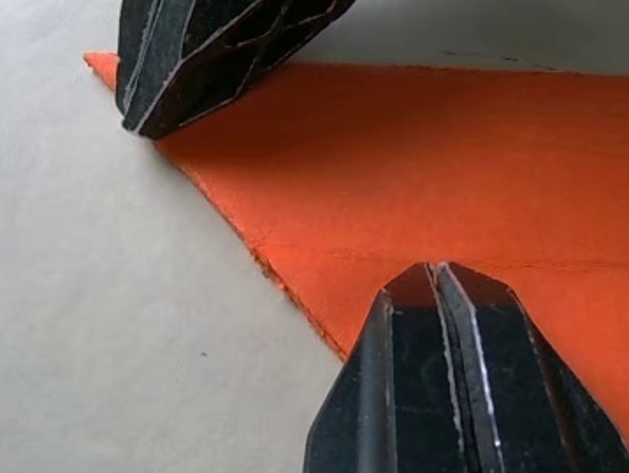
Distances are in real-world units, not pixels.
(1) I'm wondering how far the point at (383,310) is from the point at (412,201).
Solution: Close to 3.4cm.
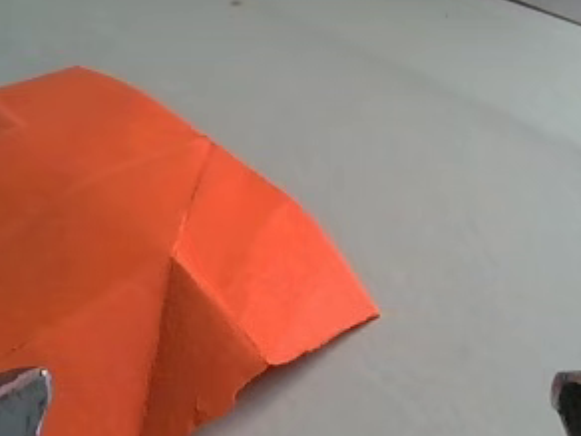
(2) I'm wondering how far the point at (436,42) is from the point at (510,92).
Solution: Close to 3.4cm.
